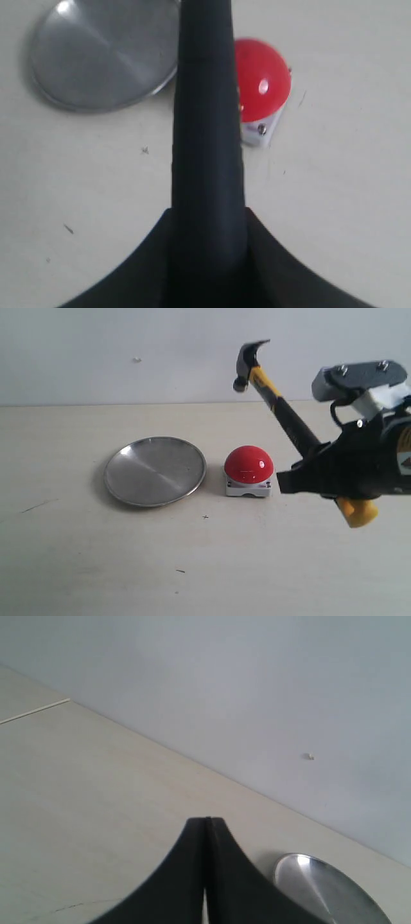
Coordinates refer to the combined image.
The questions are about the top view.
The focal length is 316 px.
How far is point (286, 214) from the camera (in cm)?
30.0
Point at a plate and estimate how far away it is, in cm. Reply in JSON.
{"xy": [103, 54], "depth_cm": 39.8}
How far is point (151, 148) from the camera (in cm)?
34.2
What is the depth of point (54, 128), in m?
0.366
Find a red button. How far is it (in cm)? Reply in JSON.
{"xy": [263, 77], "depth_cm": 29.0}
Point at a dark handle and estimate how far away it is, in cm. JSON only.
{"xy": [206, 128], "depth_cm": 8.7}
